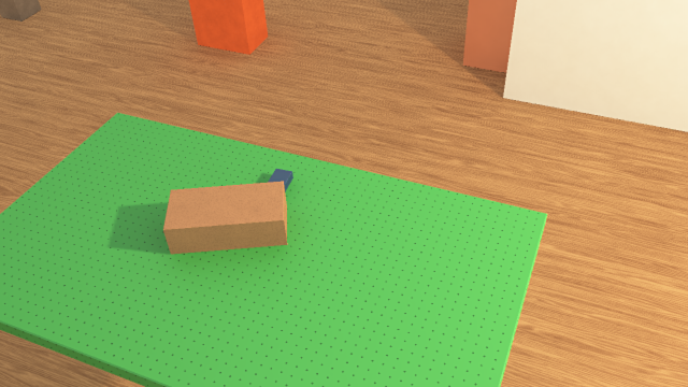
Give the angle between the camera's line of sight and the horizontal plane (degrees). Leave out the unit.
41
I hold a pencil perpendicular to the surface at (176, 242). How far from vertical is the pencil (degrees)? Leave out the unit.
90
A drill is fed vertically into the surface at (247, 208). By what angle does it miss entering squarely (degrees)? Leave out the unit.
0
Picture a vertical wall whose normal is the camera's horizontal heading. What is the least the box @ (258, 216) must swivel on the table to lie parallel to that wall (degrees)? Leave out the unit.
4
